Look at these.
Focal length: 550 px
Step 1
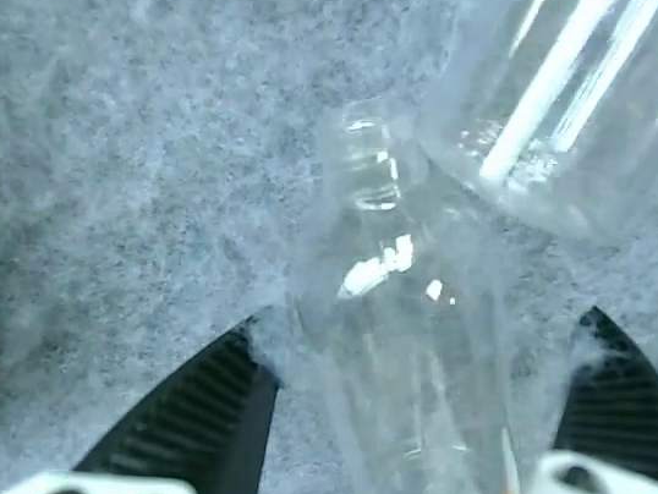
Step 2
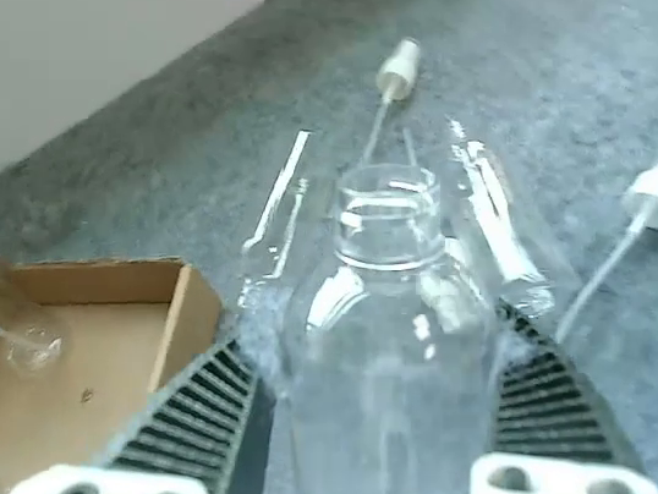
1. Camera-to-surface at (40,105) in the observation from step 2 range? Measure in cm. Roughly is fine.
43
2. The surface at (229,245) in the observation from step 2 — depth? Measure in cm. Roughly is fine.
34
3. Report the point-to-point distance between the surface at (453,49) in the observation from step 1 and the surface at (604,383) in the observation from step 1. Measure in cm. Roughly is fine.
7
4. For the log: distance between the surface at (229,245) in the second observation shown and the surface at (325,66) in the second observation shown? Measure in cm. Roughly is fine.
16
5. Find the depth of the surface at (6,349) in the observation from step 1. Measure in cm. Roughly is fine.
15
